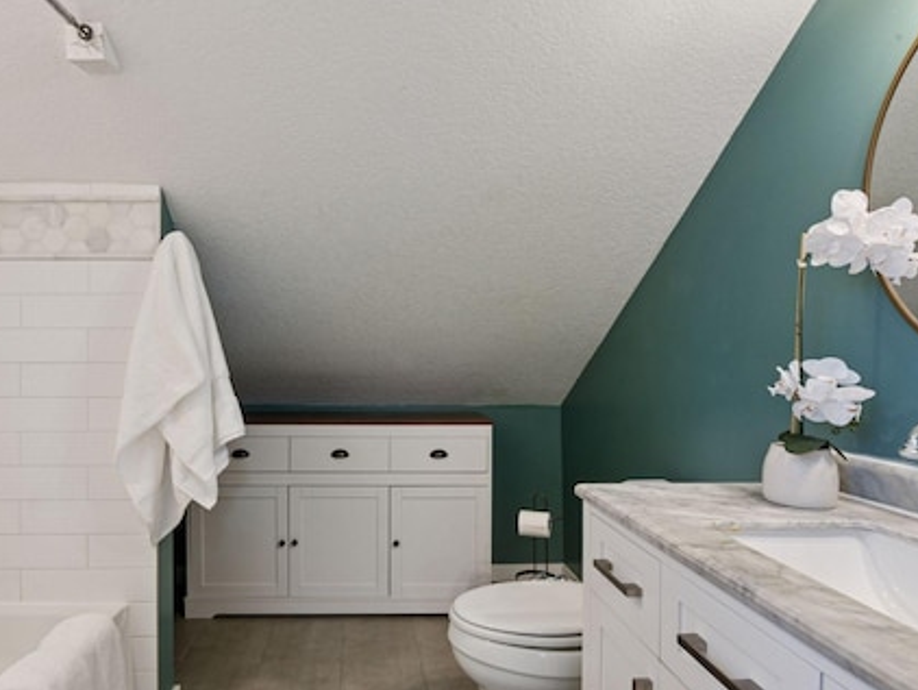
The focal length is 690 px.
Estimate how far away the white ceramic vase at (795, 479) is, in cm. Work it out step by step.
Endpoints: (761, 476), (840, 476)
Physical size ~ 15.0 cm
Size in the image = 840 - 761 = 79 px
Depth = focal length * physical size / size in the image = 690 * 15.0 / 79 = 131.0 cm
